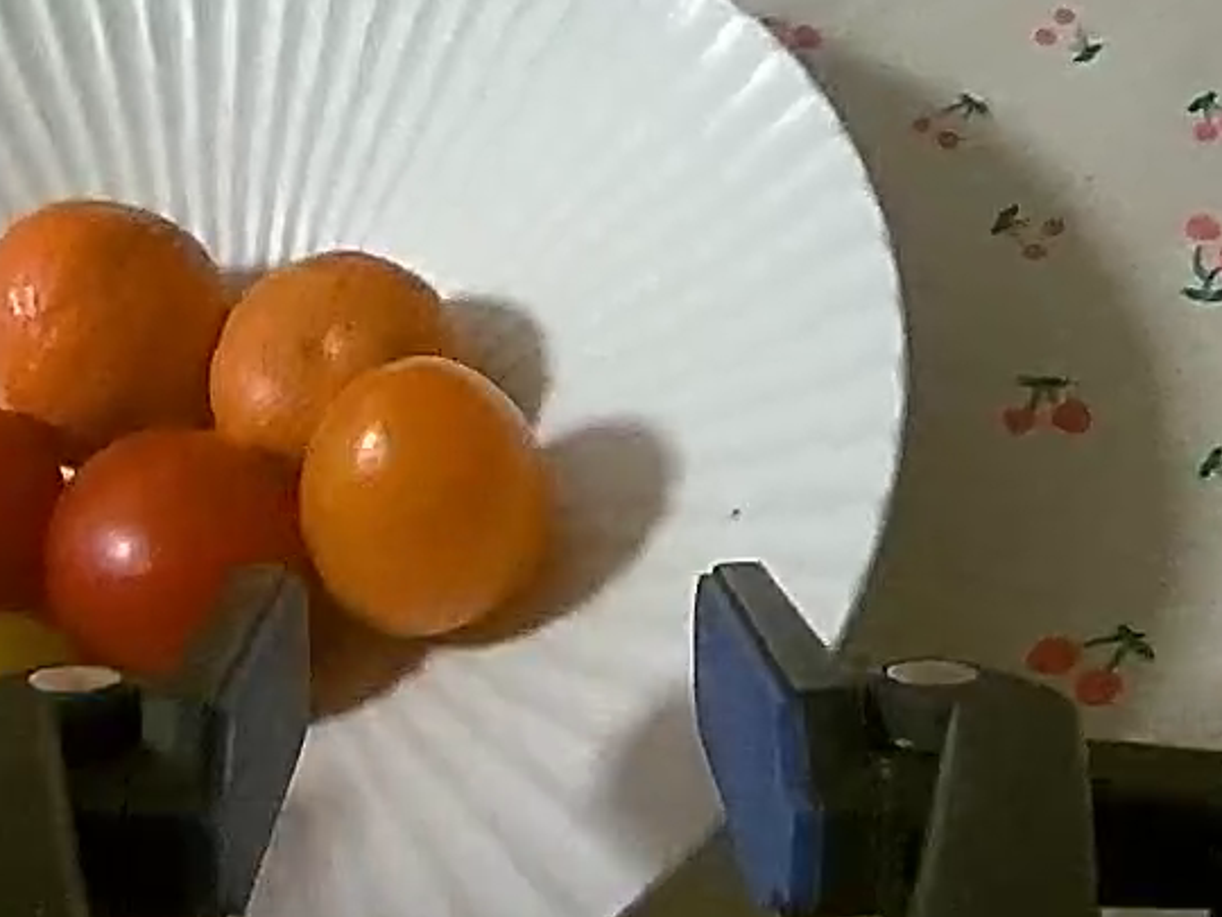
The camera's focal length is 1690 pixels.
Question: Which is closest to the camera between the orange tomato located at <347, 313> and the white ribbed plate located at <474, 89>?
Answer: The orange tomato

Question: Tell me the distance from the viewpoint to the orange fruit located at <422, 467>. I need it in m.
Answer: About 0.206 m

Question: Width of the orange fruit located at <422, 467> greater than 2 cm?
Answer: Yes

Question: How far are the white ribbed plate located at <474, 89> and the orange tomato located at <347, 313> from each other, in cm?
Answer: About 5.6 cm

